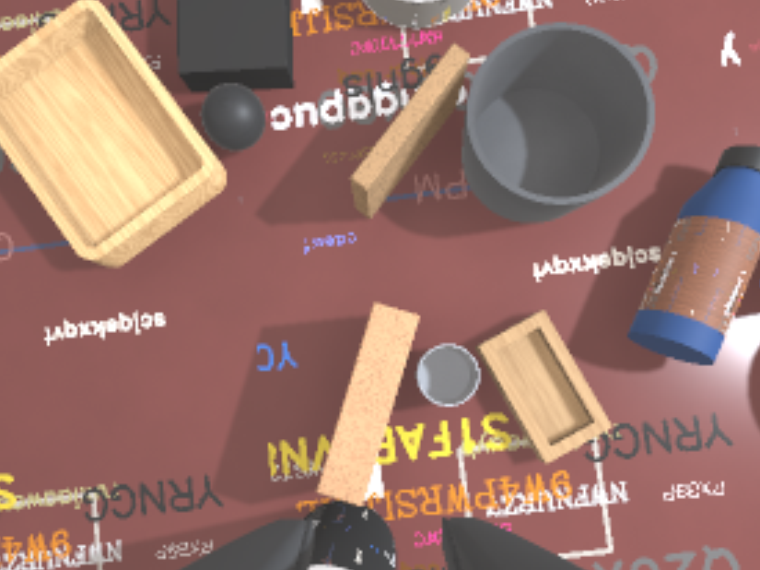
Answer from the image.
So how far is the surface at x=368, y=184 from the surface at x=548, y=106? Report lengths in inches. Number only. 6
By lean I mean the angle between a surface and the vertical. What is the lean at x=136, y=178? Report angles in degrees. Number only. 90
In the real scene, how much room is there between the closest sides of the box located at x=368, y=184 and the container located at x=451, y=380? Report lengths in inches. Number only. 4
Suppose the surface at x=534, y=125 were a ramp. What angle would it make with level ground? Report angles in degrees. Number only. 0
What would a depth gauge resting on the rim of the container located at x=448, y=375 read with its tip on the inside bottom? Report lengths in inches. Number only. 1
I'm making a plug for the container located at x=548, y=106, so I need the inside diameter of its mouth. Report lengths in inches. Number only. 4
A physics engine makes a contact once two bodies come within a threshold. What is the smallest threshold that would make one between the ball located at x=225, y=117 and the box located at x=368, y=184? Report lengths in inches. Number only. 3
